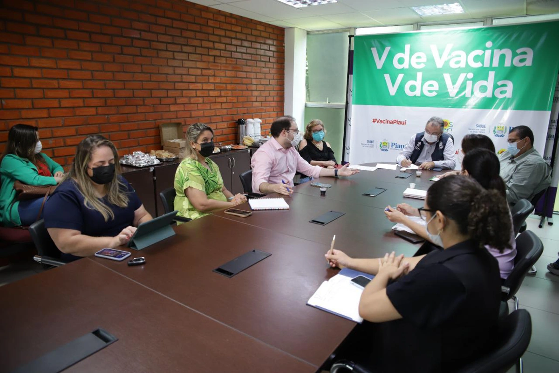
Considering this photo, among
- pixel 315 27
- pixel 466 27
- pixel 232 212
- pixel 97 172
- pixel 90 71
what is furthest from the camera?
pixel 315 27

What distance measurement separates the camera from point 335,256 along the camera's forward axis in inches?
67.4

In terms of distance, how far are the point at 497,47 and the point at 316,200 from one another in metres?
3.86

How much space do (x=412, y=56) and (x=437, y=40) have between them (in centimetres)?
39

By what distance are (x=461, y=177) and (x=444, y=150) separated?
337 centimetres

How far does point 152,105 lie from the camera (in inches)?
174

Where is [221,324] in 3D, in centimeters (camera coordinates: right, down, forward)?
(-21, 49, 129)

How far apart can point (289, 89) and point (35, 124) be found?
4.10 m

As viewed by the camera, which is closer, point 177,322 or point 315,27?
point 177,322

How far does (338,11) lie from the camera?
4969mm

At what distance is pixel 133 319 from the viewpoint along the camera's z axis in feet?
4.31

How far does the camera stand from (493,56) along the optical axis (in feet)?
16.1

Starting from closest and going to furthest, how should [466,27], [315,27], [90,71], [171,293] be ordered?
[171,293] → [90,71] → [466,27] → [315,27]

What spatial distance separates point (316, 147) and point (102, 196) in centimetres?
303

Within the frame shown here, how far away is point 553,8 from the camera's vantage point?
14.7 feet

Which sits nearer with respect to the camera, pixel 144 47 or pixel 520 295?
pixel 520 295

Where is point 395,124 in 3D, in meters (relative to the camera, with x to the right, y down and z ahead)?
(1.88, -1.00, 5.82)

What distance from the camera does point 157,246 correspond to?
1952 millimetres

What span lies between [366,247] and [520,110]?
4.18m

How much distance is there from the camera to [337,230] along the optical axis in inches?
88.8

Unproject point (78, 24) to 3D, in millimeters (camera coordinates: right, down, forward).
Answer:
(-2005, -1615, 3594)

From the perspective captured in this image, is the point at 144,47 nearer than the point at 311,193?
No

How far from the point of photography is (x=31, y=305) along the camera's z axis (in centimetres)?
138
